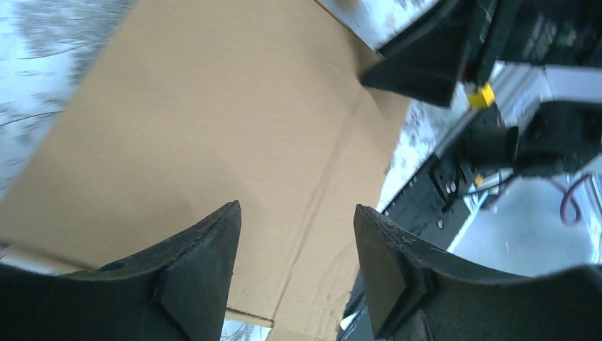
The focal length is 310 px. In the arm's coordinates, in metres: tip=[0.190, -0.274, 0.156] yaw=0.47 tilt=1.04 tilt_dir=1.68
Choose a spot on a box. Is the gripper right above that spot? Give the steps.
Box: pixel (222, 111)
Spot straight below the gripper: (240, 206)
Error right in the image ≈ -0.015 m
Error up in the image ≈ 0.068 m
Image right, in the arm's axes = (cos(yaw), sin(yaw)) = (cos(0.47), sin(0.47)) = (0.892, 0.453)
Image up, in the arm's axes = (-sin(yaw), cos(yaw)) = (-0.453, 0.892)
Move = error right × image right + error up × image up = -0.015 × (0.892, 0.453) + 0.068 × (-0.453, 0.892) = (-0.044, 0.054) m
Target = tip + move = (0.190, -0.274) + (-0.044, 0.054) = (0.146, -0.220) m
Distance to move = √((-0.044)² + 0.054²) = 0.070 m
Lined up (within 0.02 m)? 0.070 ≥ 0.02, so no
